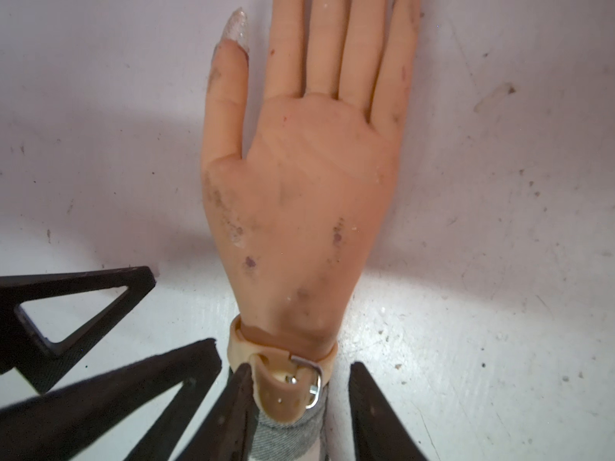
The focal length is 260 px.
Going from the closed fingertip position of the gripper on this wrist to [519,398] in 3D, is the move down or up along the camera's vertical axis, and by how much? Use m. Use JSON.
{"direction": "down", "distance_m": 0.029}

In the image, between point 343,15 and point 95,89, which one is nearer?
point 343,15

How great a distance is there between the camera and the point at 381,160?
109 mm

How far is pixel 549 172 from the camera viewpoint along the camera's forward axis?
0.114m

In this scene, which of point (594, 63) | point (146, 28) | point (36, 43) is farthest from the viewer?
point (36, 43)

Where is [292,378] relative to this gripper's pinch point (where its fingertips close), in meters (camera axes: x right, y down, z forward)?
(-0.007, 0.010, 0.018)

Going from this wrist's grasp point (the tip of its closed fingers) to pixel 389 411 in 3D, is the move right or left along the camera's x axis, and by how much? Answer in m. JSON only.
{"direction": "right", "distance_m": 0.022}

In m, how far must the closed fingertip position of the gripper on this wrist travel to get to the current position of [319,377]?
0.027

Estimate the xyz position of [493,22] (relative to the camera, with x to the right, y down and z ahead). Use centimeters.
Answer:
(8.0, -8.3, 11.1)

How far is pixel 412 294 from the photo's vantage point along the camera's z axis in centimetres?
13.7

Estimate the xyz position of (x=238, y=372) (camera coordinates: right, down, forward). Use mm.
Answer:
(-23, 44, 86)

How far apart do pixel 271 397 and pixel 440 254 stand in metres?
0.100

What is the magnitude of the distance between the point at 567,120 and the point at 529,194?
1.23 inches

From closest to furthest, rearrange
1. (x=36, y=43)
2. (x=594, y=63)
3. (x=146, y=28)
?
(x=594, y=63)
(x=146, y=28)
(x=36, y=43)

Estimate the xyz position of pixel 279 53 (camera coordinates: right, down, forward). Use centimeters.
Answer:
(-1.2, -7.2, 11.2)

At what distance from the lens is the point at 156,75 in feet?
0.498

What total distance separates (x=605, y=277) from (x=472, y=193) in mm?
65

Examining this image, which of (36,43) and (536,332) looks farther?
(36,43)

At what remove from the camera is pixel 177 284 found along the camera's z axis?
17.4 cm

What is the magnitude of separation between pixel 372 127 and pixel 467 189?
2.14 inches

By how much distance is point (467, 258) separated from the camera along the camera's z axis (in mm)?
127

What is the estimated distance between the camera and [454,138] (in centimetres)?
12.0

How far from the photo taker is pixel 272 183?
4.32 inches

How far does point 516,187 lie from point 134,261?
226 millimetres

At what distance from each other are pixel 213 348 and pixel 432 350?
0.372 feet

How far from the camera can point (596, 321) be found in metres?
0.118
